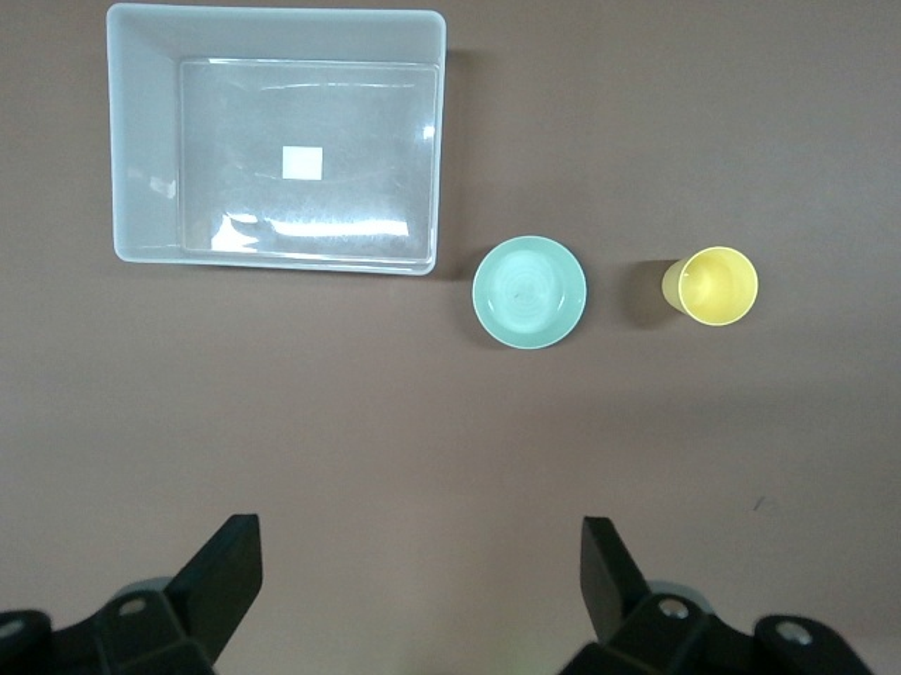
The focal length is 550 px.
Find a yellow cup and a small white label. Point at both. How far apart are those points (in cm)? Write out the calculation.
Yellow cup: at (711, 284), depth ≈ 59.5 cm
Small white label: at (301, 162), depth ≈ 61.1 cm
Gap in the image plane ≈ 47.4 cm
Depth gap = 61.1 - 59.5 = 1.6 cm
Straight-line distance = √(gap in the image plane² + depth gap²) = √(47.4² + 1.6²) = 47.4 cm
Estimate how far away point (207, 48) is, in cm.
58.0
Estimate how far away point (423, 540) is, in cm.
66.7
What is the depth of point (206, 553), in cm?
12.6
